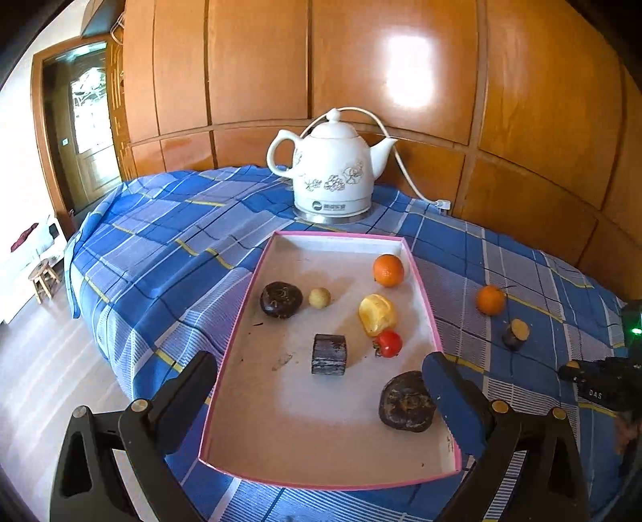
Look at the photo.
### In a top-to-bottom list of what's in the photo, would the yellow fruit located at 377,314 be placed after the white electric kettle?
yes

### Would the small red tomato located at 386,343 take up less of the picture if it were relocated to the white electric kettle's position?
yes

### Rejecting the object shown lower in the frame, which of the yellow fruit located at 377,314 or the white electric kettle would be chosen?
the white electric kettle

